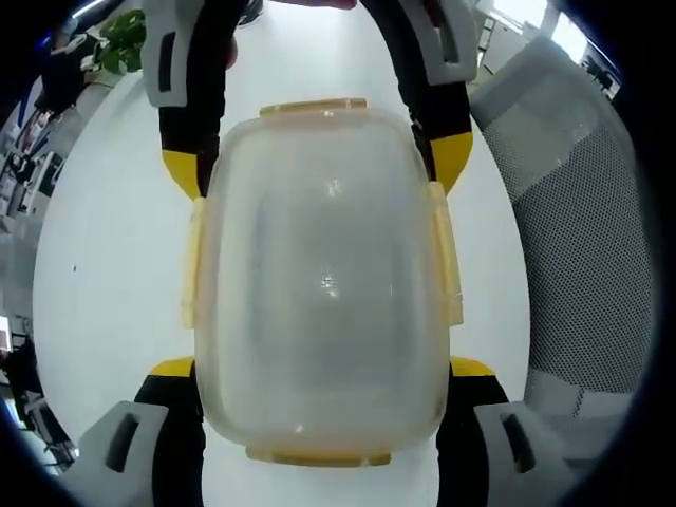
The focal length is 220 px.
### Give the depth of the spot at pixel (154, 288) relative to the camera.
15.9 centimetres.

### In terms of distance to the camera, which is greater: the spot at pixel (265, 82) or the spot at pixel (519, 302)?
The spot at pixel (265, 82).

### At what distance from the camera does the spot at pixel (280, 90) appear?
21.0 centimetres.

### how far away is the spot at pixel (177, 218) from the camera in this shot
17.5 centimetres.

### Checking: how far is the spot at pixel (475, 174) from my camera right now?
16.8 centimetres.

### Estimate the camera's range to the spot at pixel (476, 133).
18.3 centimetres.

